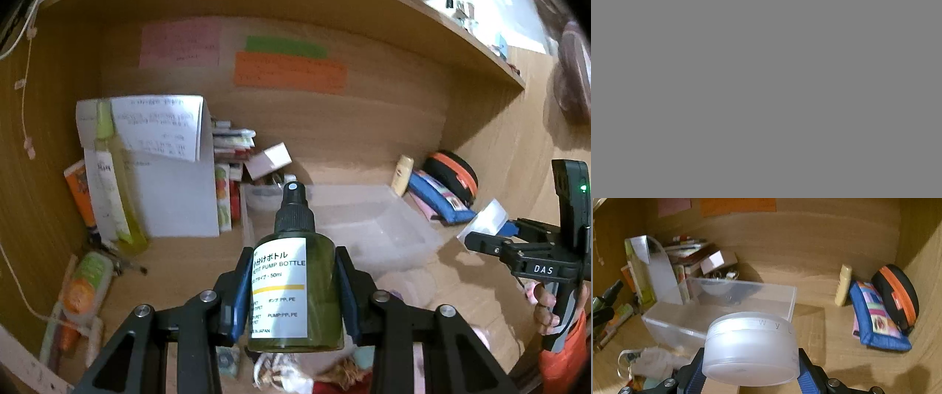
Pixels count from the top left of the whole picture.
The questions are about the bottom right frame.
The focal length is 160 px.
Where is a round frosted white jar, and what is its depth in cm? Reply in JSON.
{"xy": [752, 352], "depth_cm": 8.0}
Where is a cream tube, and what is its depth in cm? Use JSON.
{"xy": [843, 285], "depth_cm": 31.3}
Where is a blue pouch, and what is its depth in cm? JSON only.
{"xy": [877, 318], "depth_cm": 21.4}
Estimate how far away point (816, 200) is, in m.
0.267
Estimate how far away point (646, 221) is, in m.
0.423
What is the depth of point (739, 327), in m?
0.088
